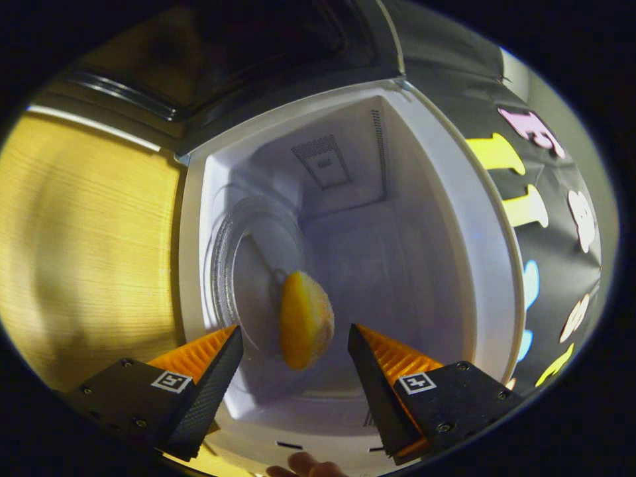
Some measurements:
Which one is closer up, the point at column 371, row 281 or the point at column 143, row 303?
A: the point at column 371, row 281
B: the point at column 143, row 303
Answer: B
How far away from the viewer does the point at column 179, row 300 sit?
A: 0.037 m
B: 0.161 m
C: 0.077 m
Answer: B
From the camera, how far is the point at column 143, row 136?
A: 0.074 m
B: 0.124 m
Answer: B
